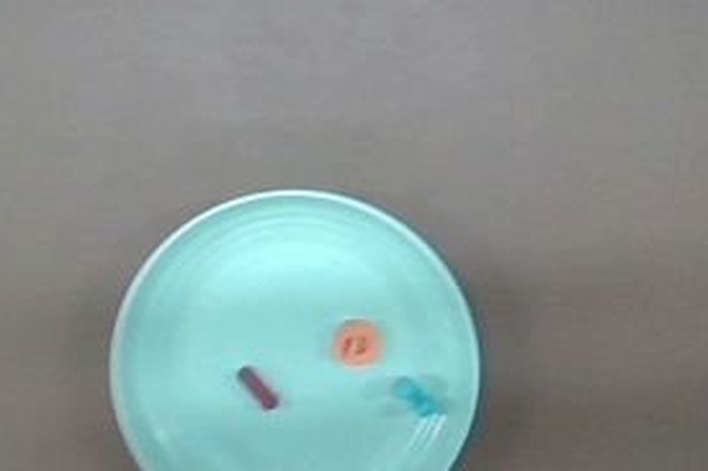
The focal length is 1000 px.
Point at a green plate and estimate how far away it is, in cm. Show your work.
Position in the image: (248, 289)
Endpoints: (111, 369), (477, 369)
Apparent size = 477 − 111 = 366 px
Physical size ≈ 19.6 cm
Distance from the camera = focal length × physical size / apparent size = 1000 × 19.6 / 366 = 53.6 cm
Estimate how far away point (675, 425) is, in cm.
56.2
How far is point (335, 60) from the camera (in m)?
0.544
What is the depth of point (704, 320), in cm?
55.5
